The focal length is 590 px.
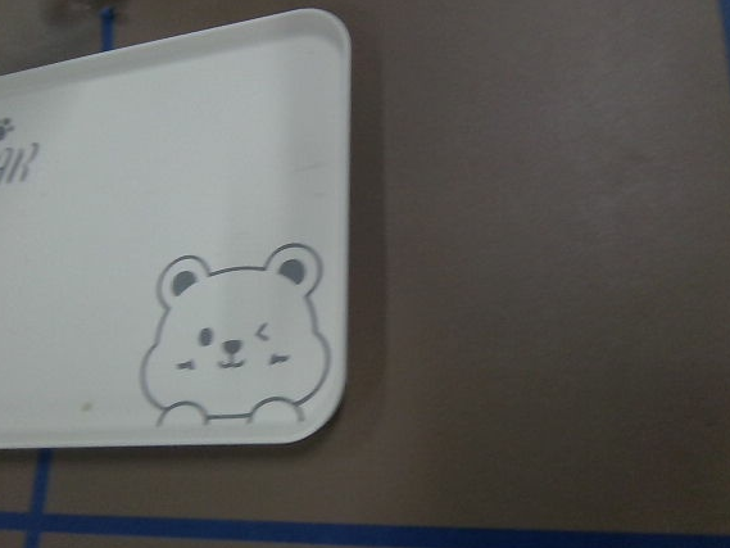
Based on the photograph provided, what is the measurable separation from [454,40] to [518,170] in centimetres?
9.6

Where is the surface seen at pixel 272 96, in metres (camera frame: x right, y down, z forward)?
(-0.060, -0.115, 0.385)

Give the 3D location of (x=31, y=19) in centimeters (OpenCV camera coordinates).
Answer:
(-26.6, -20.3, 47.2)

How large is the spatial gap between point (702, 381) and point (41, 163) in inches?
17.02

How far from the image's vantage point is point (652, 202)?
1.004 feet

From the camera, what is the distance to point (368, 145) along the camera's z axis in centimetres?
35.7

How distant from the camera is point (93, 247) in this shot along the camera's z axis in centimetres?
38.7

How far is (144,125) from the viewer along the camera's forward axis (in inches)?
16.00

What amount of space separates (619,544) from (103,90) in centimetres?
42.6

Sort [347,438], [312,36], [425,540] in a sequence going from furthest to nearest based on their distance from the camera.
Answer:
[312,36], [347,438], [425,540]

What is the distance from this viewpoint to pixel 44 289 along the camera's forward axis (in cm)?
38.8

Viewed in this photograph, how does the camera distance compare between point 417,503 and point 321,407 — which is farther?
point 321,407

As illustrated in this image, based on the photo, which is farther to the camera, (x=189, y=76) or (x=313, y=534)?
(x=189, y=76)

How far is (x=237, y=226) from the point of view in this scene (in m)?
0.363

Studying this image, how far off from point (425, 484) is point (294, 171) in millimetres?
196

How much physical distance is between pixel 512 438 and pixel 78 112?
36.6 centimetres

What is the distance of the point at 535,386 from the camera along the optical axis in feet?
0.964

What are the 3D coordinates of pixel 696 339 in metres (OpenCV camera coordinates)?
(0.157, 0.031, 0.282)

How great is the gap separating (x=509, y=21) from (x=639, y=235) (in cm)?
15.1

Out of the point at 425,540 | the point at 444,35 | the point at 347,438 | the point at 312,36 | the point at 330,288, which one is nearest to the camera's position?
the point at 425,540

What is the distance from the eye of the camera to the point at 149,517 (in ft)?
1.067

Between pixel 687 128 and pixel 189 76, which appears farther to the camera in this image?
pixel 189 76

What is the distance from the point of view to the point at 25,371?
1.221 ft
